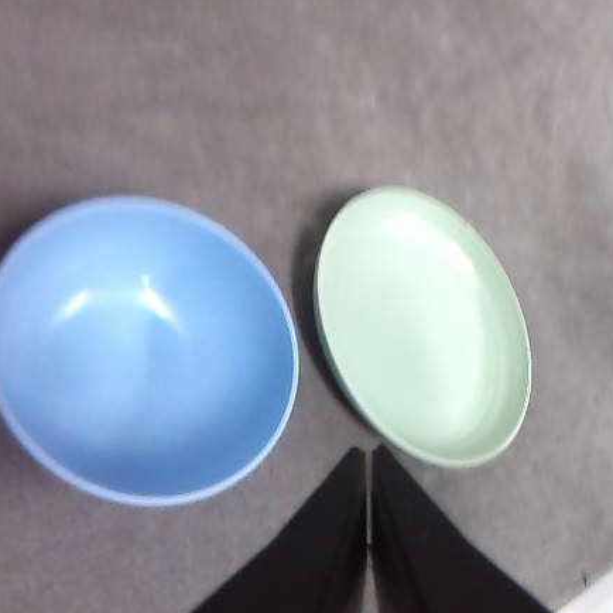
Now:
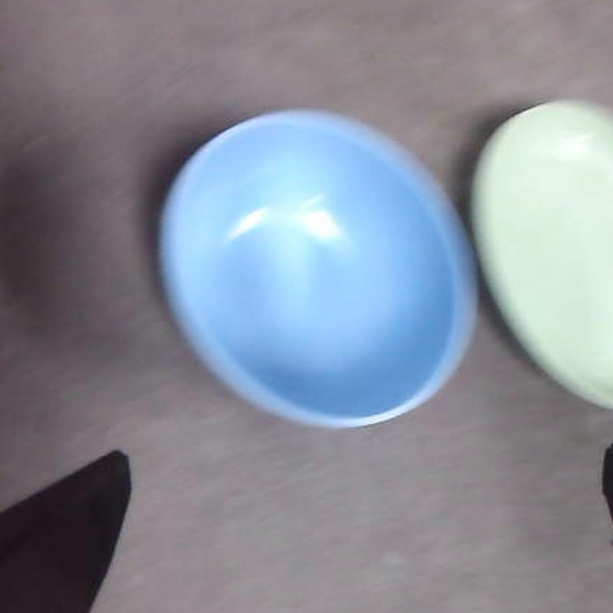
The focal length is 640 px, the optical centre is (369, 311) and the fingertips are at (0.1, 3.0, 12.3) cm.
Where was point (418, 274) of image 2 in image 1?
[255, 349]
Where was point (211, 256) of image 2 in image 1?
[32, 340]
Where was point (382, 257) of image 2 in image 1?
[218, 334]
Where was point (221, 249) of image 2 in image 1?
[44, 333]
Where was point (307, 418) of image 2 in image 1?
[127, 498]
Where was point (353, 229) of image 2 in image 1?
[188, 308]
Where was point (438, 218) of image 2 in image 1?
[275, 295]
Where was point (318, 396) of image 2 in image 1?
[143, 475]
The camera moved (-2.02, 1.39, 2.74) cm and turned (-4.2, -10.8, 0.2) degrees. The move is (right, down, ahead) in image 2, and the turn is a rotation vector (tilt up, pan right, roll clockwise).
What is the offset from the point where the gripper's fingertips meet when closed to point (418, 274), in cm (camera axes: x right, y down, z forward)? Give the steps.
Match in image 1: (255, 349)
Lens distortion: small
With the camera's turn undone = (255, 349) rotated by (4.2, 10.8, -0.2) degrees = (377, 302)
Parallax in x = 377 - 418 = -41 px
Pixels from centre = 377 - 369 = 8 px
Depth = (focal length * move right - pixels from centre * move ahead) / parallax = (640 * (-2.02) - 8 * 2.74) / (-41) = (-1292.8 - 21.92) / (-41) = -1314.72 / (-41) = 32.1 cm
Right of the camera = (x - centre x) * depth / focal length = (418 - 369) * 32.1 / 640 = 2.5 cm
Down from the camera = (y - centre y) * depth / focal length = (274 - 311) * 32.1 / 640 = -1.9 cm
Offset = (right, down, depth) - fingertips = (2.5, -1.9, 32.1) - (0.1, 3.0, 12.3) = (2.4, -4.9, 19.8) cm
Would closing now pinch that exact spot? no
